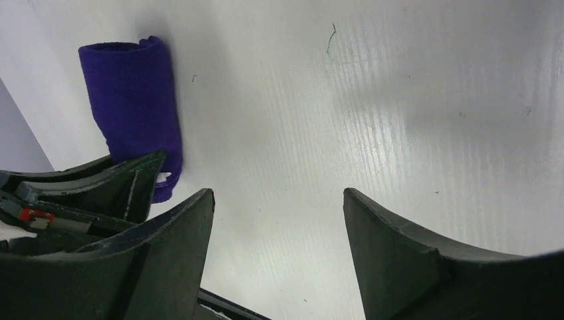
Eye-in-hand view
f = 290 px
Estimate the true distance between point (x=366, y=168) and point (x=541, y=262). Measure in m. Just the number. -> 0.156
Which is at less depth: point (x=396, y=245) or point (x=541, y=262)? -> point (x=541, y=262)
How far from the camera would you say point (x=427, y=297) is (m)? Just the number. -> 0.064
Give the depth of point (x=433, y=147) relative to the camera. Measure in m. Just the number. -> 0.164
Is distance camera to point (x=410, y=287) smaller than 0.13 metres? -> Yep.
